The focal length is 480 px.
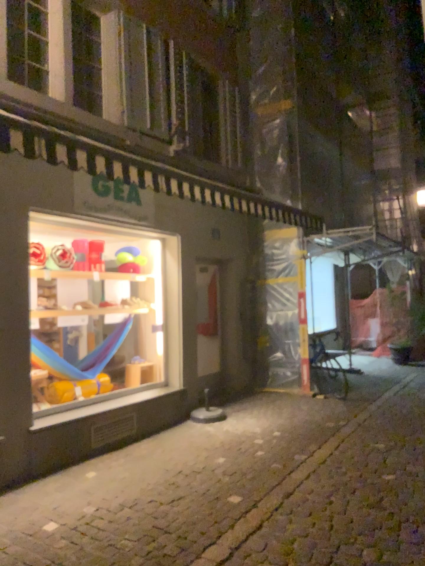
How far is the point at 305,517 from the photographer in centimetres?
342

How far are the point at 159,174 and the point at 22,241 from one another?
4.63ft

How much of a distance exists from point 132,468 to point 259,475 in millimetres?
1156

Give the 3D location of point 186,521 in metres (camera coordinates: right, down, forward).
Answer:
(-0.18, 1.74, 3.38)

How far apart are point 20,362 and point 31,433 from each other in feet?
2.10

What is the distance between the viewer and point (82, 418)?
4703 mm

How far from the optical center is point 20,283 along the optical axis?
428 cm

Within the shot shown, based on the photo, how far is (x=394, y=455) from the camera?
4492mm

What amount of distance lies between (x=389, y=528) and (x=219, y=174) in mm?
3333

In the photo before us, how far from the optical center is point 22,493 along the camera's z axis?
388 cm

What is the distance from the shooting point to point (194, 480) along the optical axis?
410 cm

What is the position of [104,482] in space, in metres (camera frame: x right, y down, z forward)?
(-0.92, 1.76, 4.08)

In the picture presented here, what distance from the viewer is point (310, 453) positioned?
15.3 ft

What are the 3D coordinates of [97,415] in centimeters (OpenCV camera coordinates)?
(-116, 141, 484)

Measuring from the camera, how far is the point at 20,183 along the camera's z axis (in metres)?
4.35

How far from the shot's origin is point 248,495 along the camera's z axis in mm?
3799
